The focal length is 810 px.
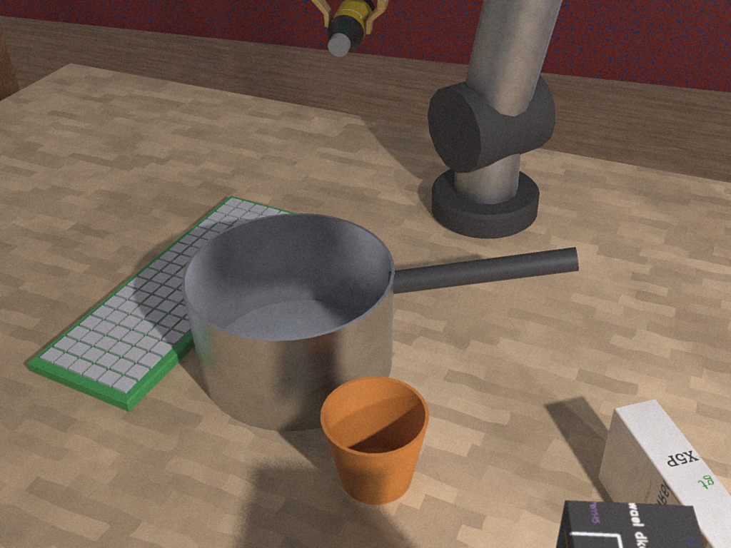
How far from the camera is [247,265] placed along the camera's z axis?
86.2 cm

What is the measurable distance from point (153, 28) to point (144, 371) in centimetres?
320.8

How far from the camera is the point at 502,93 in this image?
90.2cm

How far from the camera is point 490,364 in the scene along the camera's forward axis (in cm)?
82.4

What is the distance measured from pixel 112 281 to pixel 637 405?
1.975 ft

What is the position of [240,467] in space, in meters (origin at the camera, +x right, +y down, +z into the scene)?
(-0.111, 0.172, 0.727)

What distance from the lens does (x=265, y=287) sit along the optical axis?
2.918ft

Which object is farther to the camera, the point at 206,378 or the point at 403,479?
the point at 206,378

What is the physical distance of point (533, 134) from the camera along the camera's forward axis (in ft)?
3.135

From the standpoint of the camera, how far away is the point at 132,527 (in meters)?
0.678

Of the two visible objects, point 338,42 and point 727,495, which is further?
point 338,42

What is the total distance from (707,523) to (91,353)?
0.585 meters

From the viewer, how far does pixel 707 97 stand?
9.885 feet

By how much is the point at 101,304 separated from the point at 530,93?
0.531 meters

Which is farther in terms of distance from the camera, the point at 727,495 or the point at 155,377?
the point at 155,377

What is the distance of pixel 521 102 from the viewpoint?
0.919m

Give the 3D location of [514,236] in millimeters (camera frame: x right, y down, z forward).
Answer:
(184, -46, 1007)
